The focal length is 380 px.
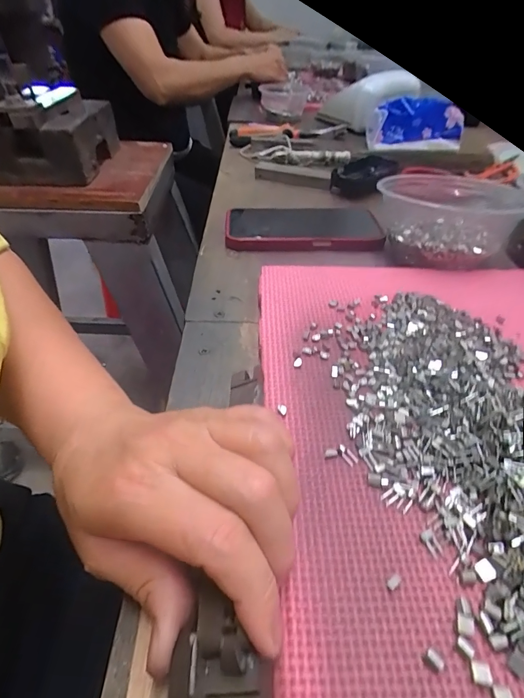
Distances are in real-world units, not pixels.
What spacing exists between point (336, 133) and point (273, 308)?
1.856 feet

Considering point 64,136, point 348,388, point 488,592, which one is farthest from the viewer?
point 64,136

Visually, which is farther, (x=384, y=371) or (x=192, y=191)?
(x=192, y=191)

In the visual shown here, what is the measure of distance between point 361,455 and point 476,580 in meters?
0.070

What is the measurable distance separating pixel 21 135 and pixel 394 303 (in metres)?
0.574

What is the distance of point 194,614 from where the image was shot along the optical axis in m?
0.142

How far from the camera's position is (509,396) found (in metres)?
0.220

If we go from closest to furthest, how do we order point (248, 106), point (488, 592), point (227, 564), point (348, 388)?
point (227, 564), point (488, 592), point (348, 388), point (248, 106)

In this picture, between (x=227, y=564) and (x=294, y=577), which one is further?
(x=294, y=577)

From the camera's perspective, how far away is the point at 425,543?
0.561 feet

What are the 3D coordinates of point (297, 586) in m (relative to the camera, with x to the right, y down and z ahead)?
(0.015, 0.100, 0.160)

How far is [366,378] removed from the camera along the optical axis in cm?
24.0

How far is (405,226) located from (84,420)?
1.090 ft

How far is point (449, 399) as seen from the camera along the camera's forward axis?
22.3 centimetres

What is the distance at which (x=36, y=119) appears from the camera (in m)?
0.535

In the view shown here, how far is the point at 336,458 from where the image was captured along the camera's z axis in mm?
201

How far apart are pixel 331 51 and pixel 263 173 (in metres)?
0.928

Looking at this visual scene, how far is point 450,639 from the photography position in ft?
0.483

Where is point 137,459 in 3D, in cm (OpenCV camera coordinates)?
(-4.8, 4.2, 14.5)

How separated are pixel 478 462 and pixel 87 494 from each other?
0.609ft

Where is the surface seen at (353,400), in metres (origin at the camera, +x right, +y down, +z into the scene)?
(0.055, 0.031, 0.226)

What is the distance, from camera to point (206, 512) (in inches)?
5.15
